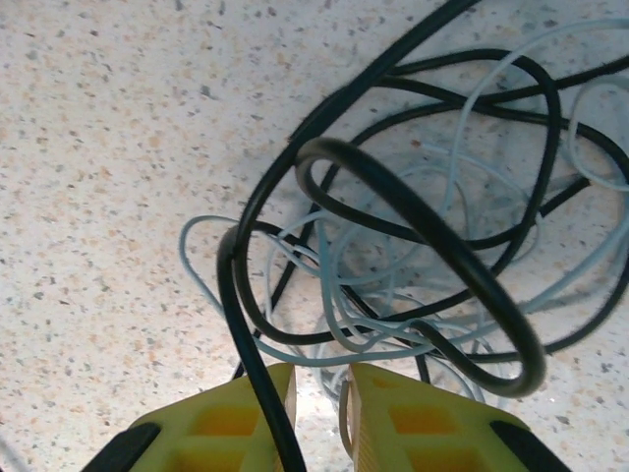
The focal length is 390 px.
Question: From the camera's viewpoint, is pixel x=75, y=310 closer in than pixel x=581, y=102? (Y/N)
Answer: N

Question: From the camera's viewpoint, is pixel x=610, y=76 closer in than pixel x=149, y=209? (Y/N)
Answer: Y

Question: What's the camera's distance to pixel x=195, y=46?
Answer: 5.3 inches

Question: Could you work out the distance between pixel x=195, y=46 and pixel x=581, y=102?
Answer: 5.1 inches

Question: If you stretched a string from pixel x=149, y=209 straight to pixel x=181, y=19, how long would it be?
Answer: 2.7 inches

